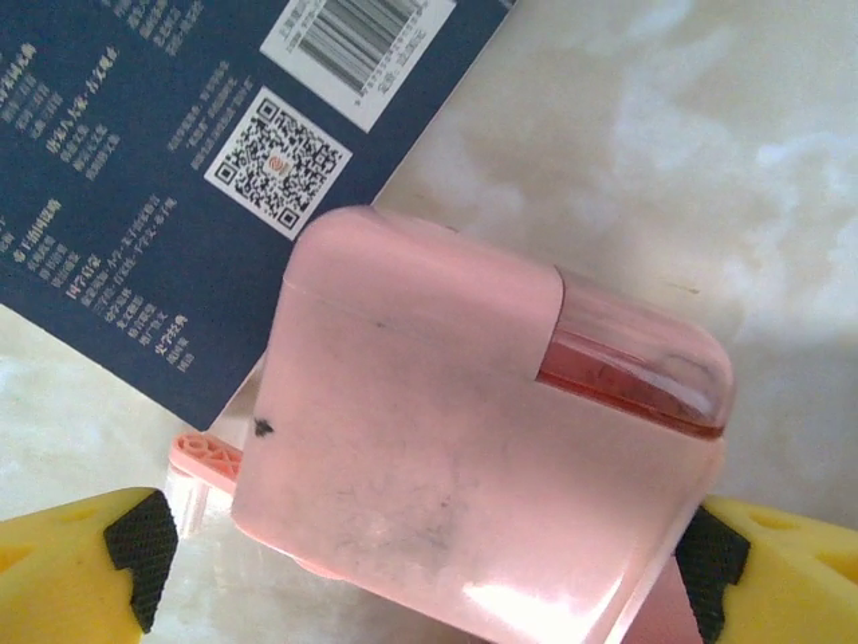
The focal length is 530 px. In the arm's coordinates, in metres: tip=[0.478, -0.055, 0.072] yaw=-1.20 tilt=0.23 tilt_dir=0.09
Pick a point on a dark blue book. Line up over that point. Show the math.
Dark blue book: at (161, 175)
Spot straight below the gripper: (424, 519)
Error right in the picture: about -0.058 m
Error up in the picture: about 0.060 m
Picture right, in the arm's axes = (cos(yaw), sin(yaw)) = (cos(-1.20), sin(-1.20)) = (0.362, -0.932)
Picture up, in the arm's axes = (-sin(yaw), cos(yaw)) = (0.932, 0.362)
Move = error right * picture right + error up * picture up = -0.058 * (0.362, -0.932) + 0.060 * (0.932, 0.362) = (0.035, 0.076) m
New position = tip + move = (0.478, -0.055) + (0.035, 0.076) = (0.513, 0.021) m
Distance to move = sqrt(0.035^2 + 0.076^2) = 0.084 m
Lined up before moving (within 0.02 m)? 0.084 >= 0.02, so no
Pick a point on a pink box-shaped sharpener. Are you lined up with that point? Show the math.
Pink box-shaped sharpener: at (469, 443)
Spot straight below the gripper: (424, 519)
Error right in the picture: about 0.007 m
Error up in the picture: about 0.017 m
Picture right, in the arm's axes = (cos(yaw), sin(yaw)) = (cos(-1.20), sin(-1.20)) = (0.362, -0.932)
Picture up, in the arm's axes = (-sin(yaw), cos(yaw)) = (0.932, 0.362)
Move = error right * picture right + error up * picture up = 0.007 * (0.362, -0.932) + 0.017 * (0.932, 0.362) = (0.018, 0.000) m
New position = tip + move = (0.478, -0.055) + (0.018, 0.000) = (0.496, -0.055) m
Distance to move = sqrt(0.018^2 + 0.000^2) = 0.018 m
Lined up (within 0.02 m)? 0.018 < 0.02, so yes
